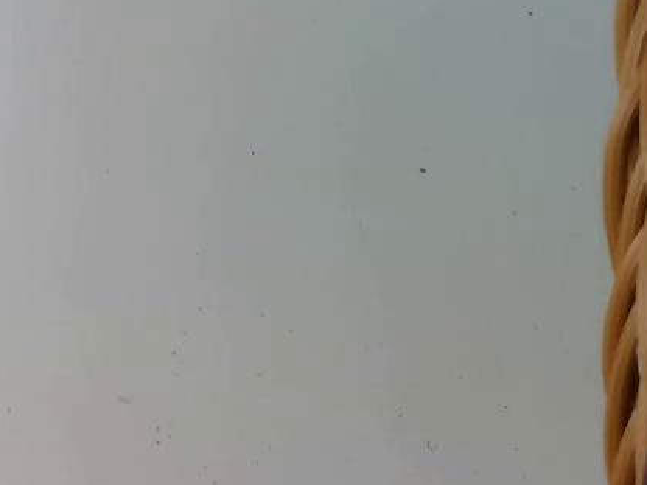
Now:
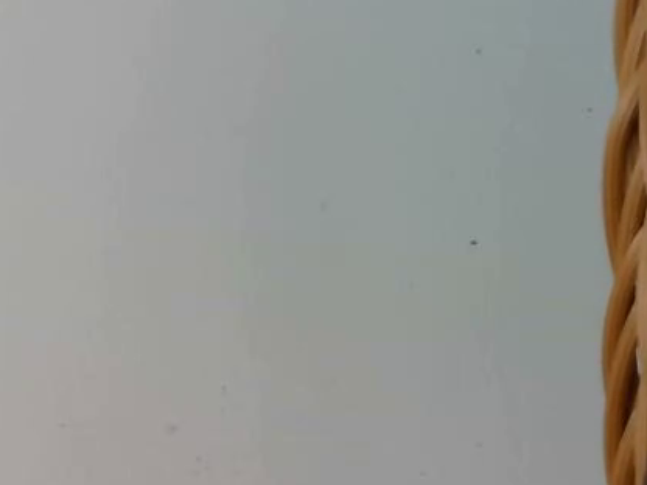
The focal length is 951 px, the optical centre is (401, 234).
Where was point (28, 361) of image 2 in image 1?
out of view
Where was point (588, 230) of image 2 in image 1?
[547, 149]
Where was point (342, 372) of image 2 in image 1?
[298, 330]
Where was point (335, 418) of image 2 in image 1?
[296, 379]
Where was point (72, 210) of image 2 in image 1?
out of view
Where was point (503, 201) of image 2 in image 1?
[449, 131]
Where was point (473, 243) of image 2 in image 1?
[422, 179]
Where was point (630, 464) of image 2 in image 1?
on the gripper
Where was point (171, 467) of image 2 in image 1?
[129, 449]
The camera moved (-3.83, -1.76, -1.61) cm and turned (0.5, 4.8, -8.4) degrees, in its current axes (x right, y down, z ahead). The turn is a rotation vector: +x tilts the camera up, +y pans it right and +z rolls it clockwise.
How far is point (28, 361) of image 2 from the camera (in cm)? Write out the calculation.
Match in image 1: out of view, so can't triangulate
Depth by eye ≈ 25.9 cm
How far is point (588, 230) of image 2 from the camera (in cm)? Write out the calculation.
Match in image 1: (547, 149)
Lens distortion: small
Corrected for the turn = (547, 149) rotated by (-0.5, -4.8, 8.4) degrees = (477, 174)
Parallax in x = 477 − 588 = -111 px
Pixels from centre = 477 − 401 = 76 px
Depth = (focal length × move right − pixels from centre × move ahead) / parallax = (951 × (-3.83) − 76 × (-1.61)) / (-111) = (-3642.33 − (-122.36)) / (-111) = -3519.97 / (-111) = 31.7 cm
